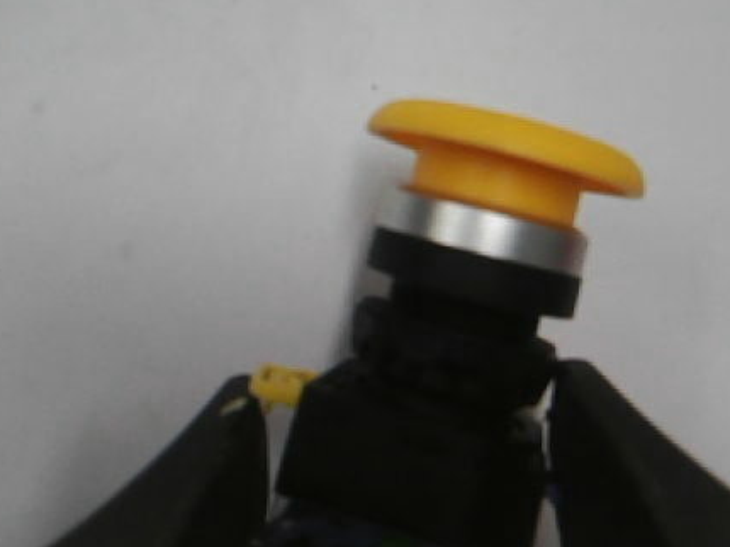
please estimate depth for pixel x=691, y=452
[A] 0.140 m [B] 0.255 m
A
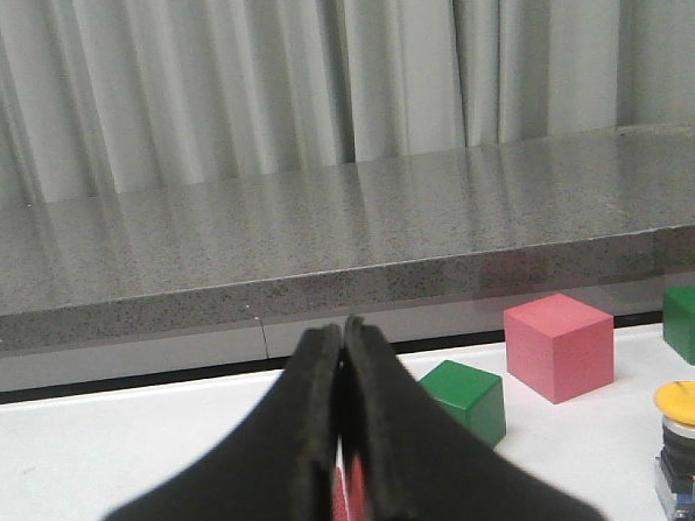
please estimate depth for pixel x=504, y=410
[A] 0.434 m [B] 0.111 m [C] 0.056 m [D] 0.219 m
A
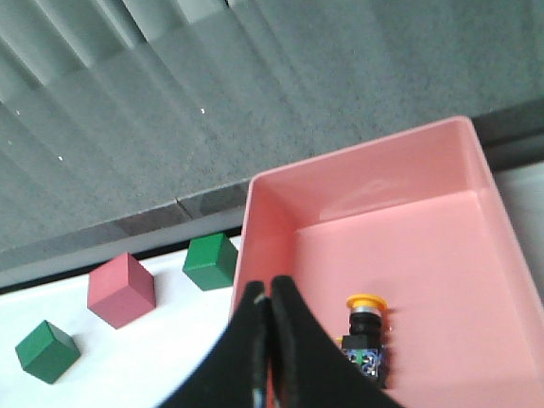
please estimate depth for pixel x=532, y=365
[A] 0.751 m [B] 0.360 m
B
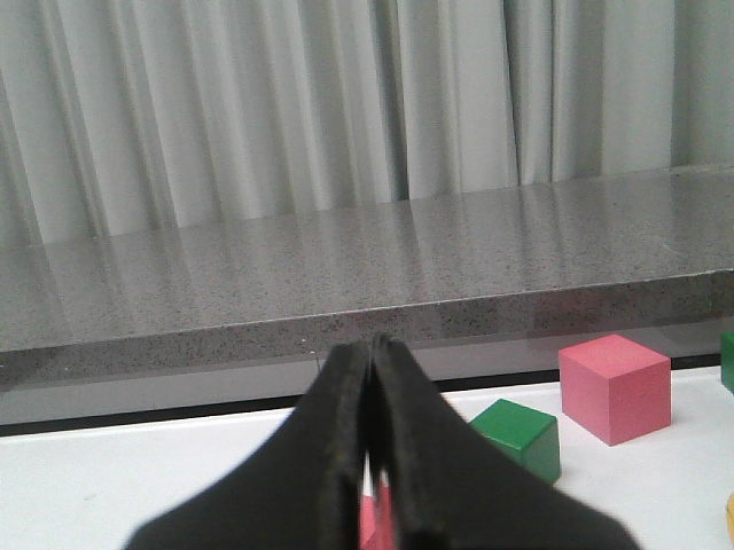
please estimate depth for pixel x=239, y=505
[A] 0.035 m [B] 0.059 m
B
